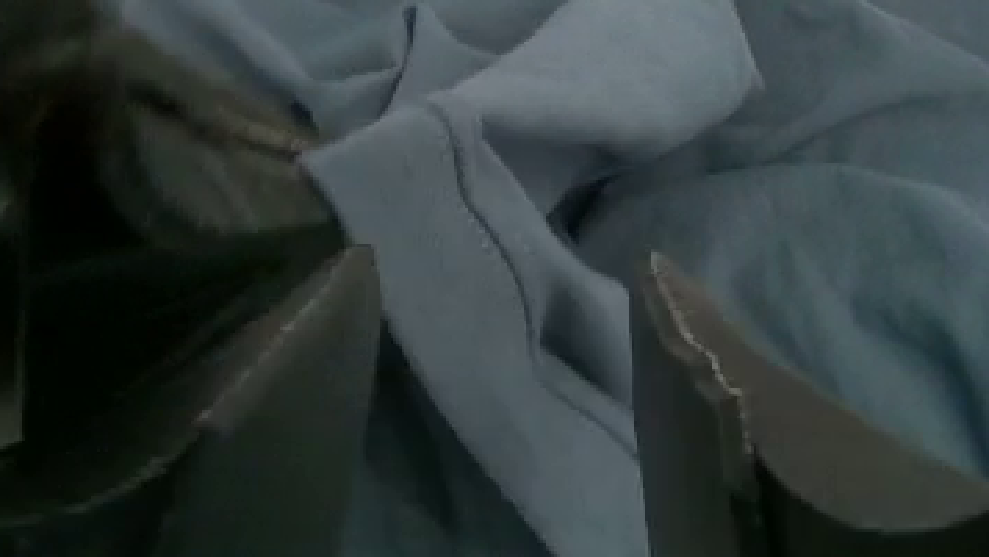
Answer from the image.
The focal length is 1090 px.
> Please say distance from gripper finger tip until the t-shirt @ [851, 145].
about 21.4 centimeters
